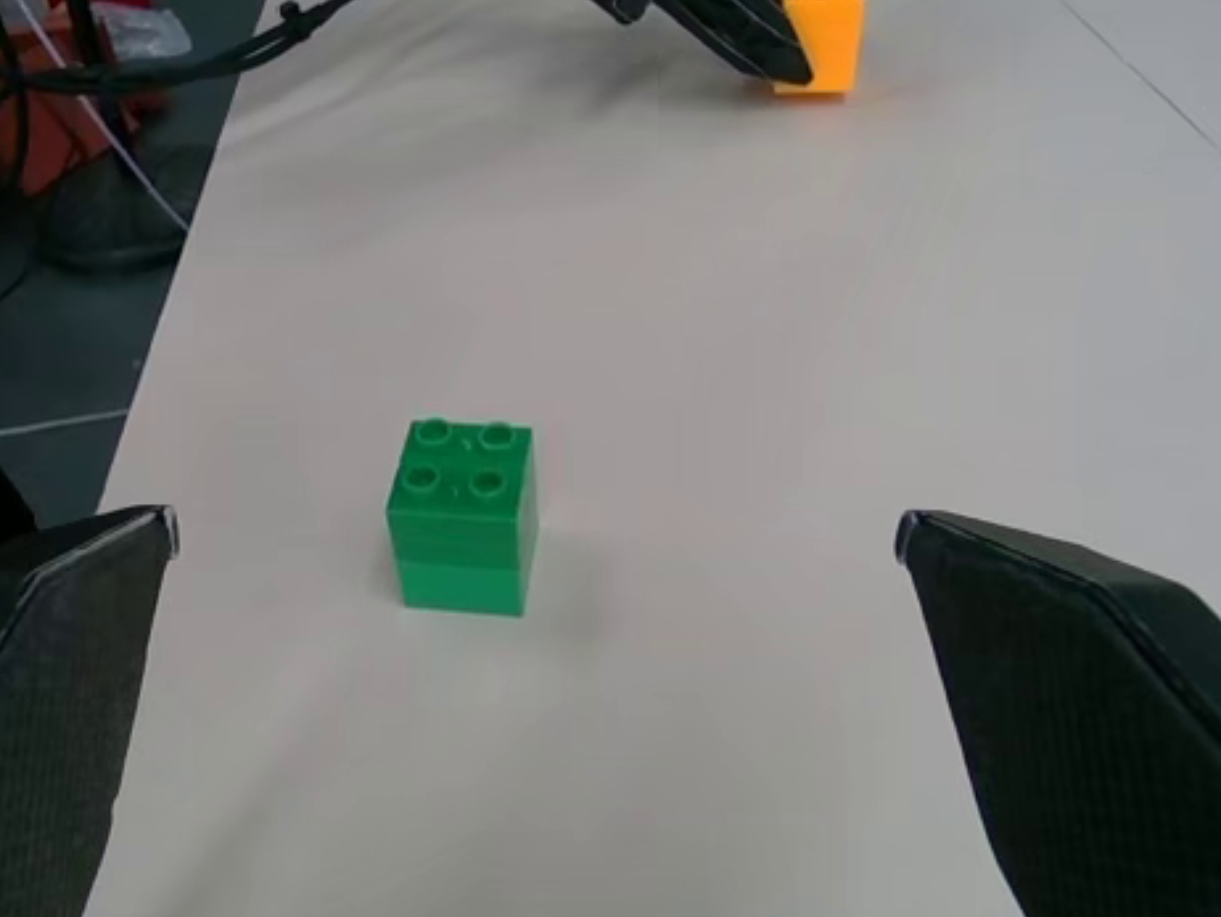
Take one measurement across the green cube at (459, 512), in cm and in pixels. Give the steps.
True span ≈ 4.6 cm
Edge pixels: (459, 424), (459, 611)
Span in the image = 611 - 424 = 187 px
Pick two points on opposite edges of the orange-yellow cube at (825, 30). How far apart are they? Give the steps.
True span ≈ 2.8 cm
Edge pixels: (793, 28), (861, 34)
Span in the image = √((861 - 793)² + (34 - 28)²) = 68 px
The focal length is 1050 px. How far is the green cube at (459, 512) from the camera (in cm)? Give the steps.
Depth = focal length · true span / span in the image = 1050 · 4.6 / 187 = 25.8 cm
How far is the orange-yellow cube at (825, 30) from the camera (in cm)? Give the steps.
Depth = focal length · true span / span in the image = 1050 · 2.8 / 68 = 43.2 cm
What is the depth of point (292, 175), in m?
0.434
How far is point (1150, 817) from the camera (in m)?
0.066
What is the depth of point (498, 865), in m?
0.210
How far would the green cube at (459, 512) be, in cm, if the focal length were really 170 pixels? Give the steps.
Depth = focal length · true span / span in the image = 170 · 4.6 / 187 = 4.2 cm
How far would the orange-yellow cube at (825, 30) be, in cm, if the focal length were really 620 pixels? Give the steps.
Depth = focal length · true span / span in the image = 620 · 2.8 / 68 = 25.5 cm
